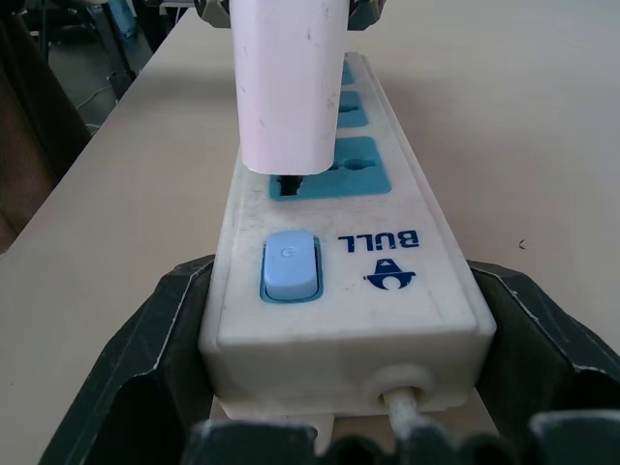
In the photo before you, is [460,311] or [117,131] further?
[117,131]

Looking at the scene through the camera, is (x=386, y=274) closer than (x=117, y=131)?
Yes

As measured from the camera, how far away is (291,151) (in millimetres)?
81

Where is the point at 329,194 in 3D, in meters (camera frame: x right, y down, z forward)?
(0.006, -0.009, 0.096)

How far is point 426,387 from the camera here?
7.0 centimetres

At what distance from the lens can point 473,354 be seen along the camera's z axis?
0.223ft

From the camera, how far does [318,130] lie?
0.079 m

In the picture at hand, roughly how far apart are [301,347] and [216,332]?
15mm

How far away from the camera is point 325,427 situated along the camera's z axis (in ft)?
0.270

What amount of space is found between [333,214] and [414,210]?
19 millimetres

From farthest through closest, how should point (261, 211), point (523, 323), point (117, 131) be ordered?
point (117, 131)
point (261, 211)
point (523, 323)

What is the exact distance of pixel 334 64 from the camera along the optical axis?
7.2 cm

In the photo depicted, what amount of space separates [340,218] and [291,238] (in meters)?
0.014

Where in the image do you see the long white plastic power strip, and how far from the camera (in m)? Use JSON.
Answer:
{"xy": [343, 291], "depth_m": 0.074}

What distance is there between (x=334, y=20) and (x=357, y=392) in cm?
6.9

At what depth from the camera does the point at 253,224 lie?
0.290ft

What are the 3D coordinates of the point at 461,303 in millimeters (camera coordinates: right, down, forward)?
(29, 13, 70)

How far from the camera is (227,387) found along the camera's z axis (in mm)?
72
